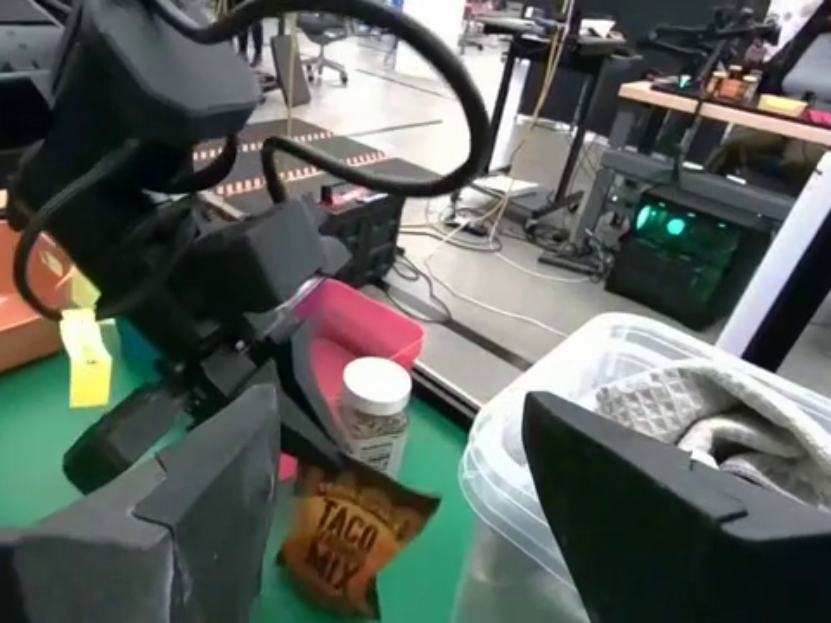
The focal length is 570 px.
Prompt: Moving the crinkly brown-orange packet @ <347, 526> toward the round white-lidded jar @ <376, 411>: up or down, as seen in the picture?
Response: up

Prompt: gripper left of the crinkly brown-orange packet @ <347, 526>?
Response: no

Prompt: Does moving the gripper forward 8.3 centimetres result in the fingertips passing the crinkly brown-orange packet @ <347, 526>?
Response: no

